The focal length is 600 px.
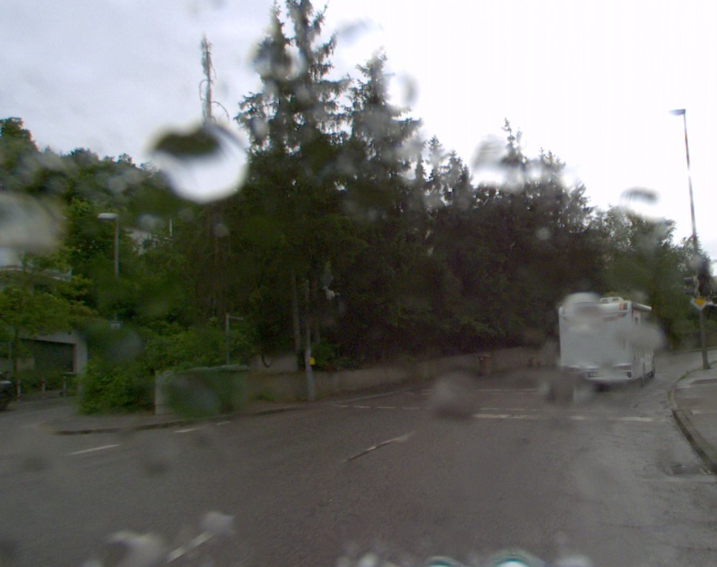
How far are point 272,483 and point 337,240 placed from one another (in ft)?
42.4

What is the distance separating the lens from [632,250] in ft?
160

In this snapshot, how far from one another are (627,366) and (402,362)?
10251 millimetres

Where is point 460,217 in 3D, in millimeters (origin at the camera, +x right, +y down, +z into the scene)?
(5032, -3090, 28759)

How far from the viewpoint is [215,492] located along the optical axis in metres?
6.71

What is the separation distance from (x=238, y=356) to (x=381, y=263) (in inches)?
223

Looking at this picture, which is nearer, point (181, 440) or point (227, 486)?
point (227, 486)

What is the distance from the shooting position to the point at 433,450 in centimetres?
855

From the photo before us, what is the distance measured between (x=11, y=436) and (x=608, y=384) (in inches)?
595

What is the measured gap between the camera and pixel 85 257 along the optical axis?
5495cm

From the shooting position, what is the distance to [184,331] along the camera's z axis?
767 inches

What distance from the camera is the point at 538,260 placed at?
31654 millimetres

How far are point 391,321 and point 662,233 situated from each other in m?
34.2

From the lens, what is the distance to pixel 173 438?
11.0 metres

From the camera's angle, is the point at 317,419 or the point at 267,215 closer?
the point at 317,419

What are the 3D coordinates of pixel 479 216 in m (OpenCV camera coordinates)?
(6.32, -3.38, 30.52)

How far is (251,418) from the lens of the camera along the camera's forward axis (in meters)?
13.8

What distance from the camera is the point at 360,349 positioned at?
22049 mm

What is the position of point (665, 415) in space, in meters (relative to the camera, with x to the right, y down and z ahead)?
(6.15, 2.59, 11.01)

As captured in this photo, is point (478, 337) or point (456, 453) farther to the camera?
point (478, 337)

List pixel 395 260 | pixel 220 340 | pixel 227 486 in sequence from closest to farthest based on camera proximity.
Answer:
pixel 227 486 → pixel 220 340 → pixel 395 260

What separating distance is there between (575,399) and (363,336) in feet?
27.6

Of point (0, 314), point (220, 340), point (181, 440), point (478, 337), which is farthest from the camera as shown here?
point (0, 314)
